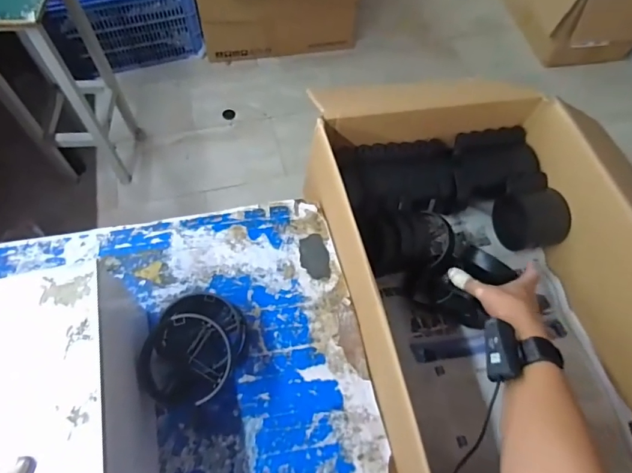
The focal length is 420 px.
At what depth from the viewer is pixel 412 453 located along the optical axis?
17.40 inches

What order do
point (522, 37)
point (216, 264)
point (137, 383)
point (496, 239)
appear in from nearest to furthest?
point (137, 383) < point (216, 264) < point (496, 239) < point (522, 37)

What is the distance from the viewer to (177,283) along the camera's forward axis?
0.582 m

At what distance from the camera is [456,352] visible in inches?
26.20

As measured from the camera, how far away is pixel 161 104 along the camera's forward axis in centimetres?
172.8

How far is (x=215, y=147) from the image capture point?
159.9cm

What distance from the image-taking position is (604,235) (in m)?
0.598

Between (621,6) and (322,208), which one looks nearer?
(322,208)

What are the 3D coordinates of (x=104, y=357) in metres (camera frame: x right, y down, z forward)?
(-0.193, 0.110, 0.387)

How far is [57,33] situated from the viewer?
1473 millimetres

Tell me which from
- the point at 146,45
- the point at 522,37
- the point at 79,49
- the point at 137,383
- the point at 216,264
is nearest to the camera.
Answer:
the point at 137,383

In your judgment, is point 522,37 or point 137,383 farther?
point 522,37

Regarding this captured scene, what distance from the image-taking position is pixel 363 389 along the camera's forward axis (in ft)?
1.728

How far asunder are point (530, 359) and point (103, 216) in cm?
140.9

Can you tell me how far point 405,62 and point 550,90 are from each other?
2.376 ft

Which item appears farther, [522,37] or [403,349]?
[522,37]

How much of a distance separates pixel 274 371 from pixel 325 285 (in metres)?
0.134

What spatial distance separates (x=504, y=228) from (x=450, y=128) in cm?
19.7

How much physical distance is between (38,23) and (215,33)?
0.891 meters

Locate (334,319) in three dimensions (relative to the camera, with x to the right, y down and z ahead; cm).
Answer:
(2.4, 11.0, 56.7)

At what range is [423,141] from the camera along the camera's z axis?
28.85 inches

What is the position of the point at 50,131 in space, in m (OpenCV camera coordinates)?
(-0.847, -0.335, 1.354)

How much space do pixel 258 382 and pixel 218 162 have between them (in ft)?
3.828
